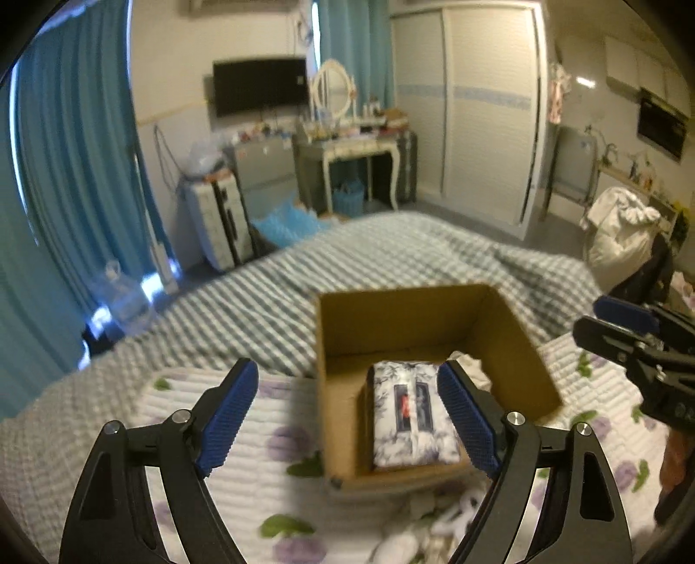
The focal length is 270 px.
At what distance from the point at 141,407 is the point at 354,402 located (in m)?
0.281

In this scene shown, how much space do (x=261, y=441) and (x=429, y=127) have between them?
258.6 cm

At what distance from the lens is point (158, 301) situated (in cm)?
145.3

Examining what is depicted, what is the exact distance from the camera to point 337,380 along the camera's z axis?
1.022ft

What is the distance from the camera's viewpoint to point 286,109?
5.412 ft

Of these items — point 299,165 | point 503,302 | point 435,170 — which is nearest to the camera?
point 503,302

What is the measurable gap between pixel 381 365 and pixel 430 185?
8.167 ft

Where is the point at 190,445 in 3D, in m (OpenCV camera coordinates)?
(-0.046, 0.046, 0.061)

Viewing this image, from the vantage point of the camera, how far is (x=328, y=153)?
1.638 meters

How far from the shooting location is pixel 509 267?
0.417 meters

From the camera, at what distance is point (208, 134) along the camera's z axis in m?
1.410

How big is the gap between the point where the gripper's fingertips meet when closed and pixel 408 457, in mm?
137

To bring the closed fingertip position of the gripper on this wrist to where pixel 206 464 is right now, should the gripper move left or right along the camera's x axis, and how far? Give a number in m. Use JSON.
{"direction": "left", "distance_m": 0.041}

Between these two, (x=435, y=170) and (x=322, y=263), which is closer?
(x=322, y=263)

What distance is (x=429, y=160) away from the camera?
222.2cm

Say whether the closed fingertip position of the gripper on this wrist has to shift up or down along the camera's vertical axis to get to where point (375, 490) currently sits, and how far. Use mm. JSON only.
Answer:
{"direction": "down", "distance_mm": 118}

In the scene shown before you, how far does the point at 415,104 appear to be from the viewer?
2000 mm

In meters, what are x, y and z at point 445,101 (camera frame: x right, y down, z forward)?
(0.867, -1.635, 1.756)

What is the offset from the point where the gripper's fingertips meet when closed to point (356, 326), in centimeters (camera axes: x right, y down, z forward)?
(1.4, 0.5, 17.3)

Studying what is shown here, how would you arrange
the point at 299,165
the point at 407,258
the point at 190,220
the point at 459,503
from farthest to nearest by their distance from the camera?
1. the point at 299,165
2. the point at 190,220
3. the point at 407,258
4. the point at 459,503

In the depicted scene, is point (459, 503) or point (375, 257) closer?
point (459, 503)

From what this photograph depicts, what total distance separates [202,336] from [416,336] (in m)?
0.294

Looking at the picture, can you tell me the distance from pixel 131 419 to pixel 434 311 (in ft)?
1.369

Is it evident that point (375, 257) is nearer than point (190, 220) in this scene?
Yes

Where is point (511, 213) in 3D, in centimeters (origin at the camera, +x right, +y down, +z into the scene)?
(137.0, -64.7, 183.2)

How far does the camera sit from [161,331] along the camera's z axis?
1.140ft

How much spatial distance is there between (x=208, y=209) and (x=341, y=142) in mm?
993
